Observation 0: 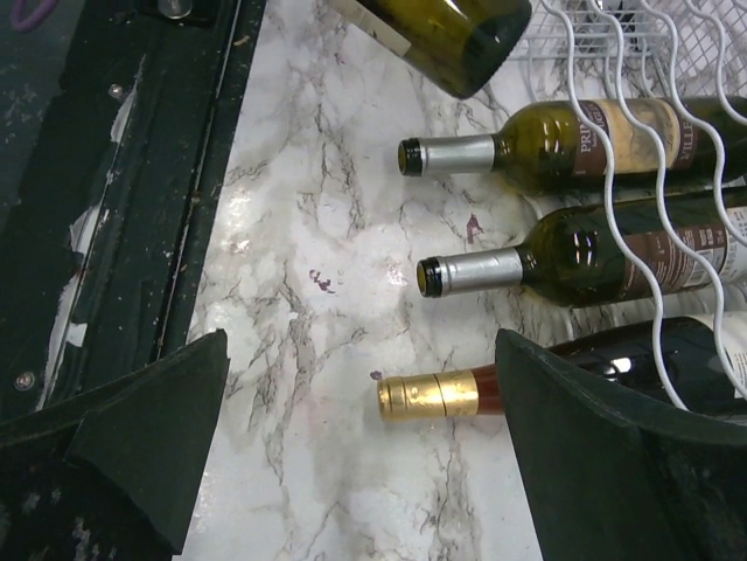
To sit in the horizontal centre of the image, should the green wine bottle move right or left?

left

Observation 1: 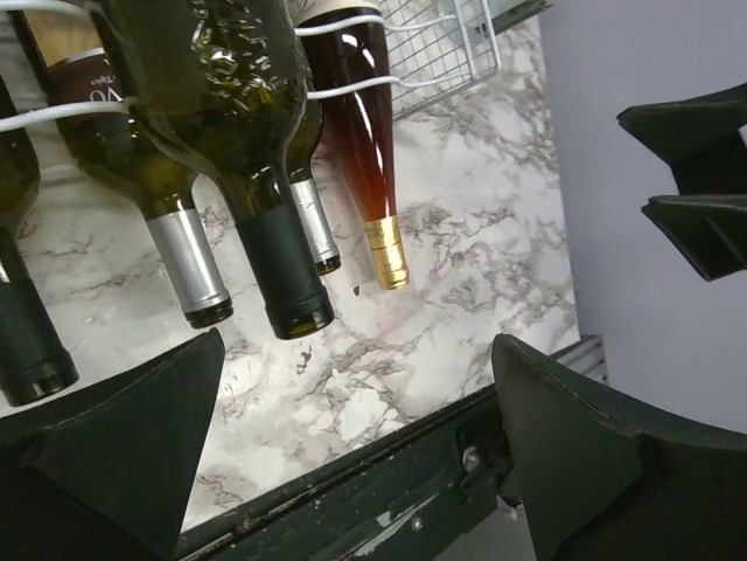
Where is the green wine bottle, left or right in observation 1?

left

